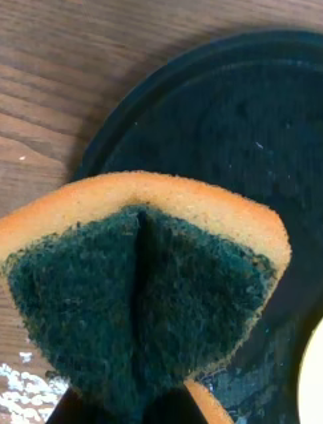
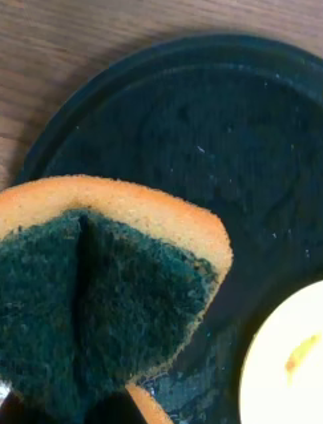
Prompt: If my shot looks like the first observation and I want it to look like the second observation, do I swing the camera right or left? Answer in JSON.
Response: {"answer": "right"}

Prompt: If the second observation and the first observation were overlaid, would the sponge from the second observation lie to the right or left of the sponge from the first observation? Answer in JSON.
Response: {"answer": "left"}

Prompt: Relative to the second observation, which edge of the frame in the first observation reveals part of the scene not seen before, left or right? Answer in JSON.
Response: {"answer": "left"}

